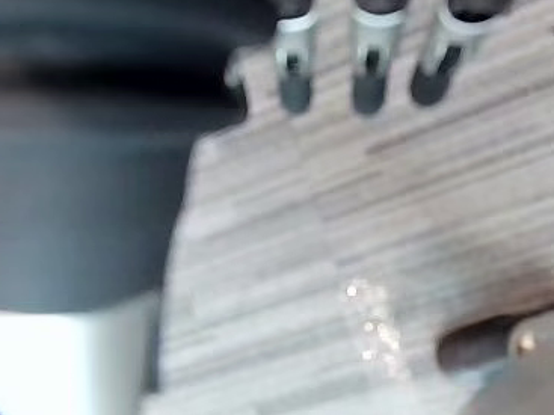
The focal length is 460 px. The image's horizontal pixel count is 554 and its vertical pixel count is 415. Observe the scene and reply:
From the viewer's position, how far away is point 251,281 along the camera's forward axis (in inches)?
23.76

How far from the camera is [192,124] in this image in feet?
0.288

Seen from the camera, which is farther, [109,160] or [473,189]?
[473,189]

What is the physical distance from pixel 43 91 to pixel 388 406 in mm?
546

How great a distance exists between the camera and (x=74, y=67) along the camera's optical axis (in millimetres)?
80

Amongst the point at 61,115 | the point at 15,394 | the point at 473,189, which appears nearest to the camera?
the point at 61,115

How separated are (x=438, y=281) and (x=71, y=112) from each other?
19.97 inches

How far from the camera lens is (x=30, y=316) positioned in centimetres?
11.3

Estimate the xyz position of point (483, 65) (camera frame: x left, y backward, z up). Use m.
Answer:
(-0.247, -0.535, 0.170)

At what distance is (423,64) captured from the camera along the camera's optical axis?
125 mm

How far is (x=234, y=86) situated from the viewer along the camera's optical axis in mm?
94

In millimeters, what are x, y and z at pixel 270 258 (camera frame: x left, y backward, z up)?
(8, -598, -68)

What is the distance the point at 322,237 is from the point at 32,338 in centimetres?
47.7

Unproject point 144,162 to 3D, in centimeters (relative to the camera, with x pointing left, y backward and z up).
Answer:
(2.8, -9.7, 1.0)

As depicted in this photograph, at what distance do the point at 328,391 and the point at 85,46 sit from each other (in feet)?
1.799

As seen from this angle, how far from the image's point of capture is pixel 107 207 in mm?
100

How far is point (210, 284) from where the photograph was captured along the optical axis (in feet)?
2.044

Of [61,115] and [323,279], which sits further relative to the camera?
[323,279]

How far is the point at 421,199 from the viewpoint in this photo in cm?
54.0

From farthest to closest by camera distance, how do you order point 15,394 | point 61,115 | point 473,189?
1. point 473,189
2. point 15,394
3. point 61,115

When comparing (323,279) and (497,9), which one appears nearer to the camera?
(497,9)

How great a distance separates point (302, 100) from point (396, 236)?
41.4 centimetres

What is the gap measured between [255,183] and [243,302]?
0.526ft
